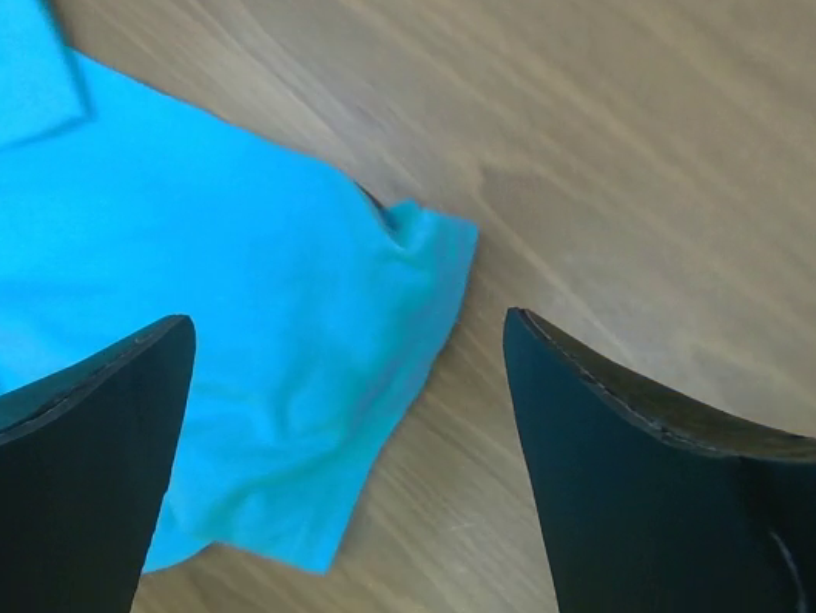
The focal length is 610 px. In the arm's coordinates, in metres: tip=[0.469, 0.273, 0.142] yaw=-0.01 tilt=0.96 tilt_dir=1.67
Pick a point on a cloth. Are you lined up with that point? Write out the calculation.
Cloth: pixel (62, 206)
Where the gripper would land if lowered straight down: (387, 317)
Gap right in the image: about -0.146 m
Gap up in the image: about 0.049 m
Image right, in the arm's axes = (cos(yaw), sin(yaw)) = (cos(-0.01), sin(-0.01)) = (1.000, -0.010)
Image up, in the arm's axes = (-sin(yaw), cos(yaw)) = (0.010, 1.000)
Move = gap right * image right + gap up * image up = -0.146 * (1.000, -0.010) + 0.049 * (0.010, 1.000) = (-0.146, 0.050) m
New position = tip + move = (0.469, 0.273) + (-0.146, 0.050) = (0.323, 0.323) m
Length of the move = sqrt((-0.146)^2 + 0.050^2) = 0.154 m
Lined up (within 0.02 m)? 0.154 >= 0.02, so no
